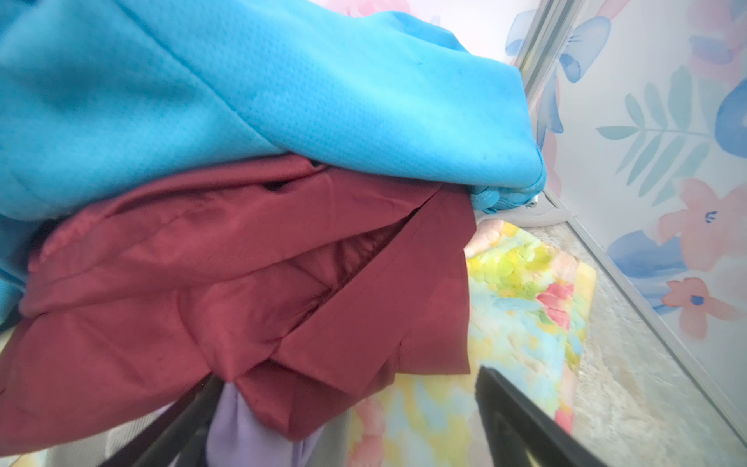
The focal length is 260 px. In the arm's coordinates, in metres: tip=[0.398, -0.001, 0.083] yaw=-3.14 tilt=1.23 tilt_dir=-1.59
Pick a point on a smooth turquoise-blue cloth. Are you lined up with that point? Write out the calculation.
Smooth turquoise-blue cloth: pixel (144, 90)
Where the gripper would land if it went straight down: (349, 388)
Offset right in the picture ≈ -0.050 m
Offset up in the picture ≈ 0.033 m
Picture right, in the arm's axes = (cos(yaw), sin(yaw)) = (cos(-3.14), sin(-3.14)) = (-1.000, -0.002)
Picture up, in the arm's axes = (-sin(yaw), cos(yaw)) = (0.002, -1.000)
Move = offset right × picture right + offset up × picture up = -0.050 × (-1.000, -0.002) + 0.033 × (0.002, -1.000) = (0.050, -0.033) m
New position = tip + move = (0.398, -0.001) + (0.050, -0.033) = (0.448, -0.034) m
Distance to move = √(0.050² + (-0.033)²) = 0.060 m
Lined up (within 0.02 m)? 0.060 ≥ 0.02, so no
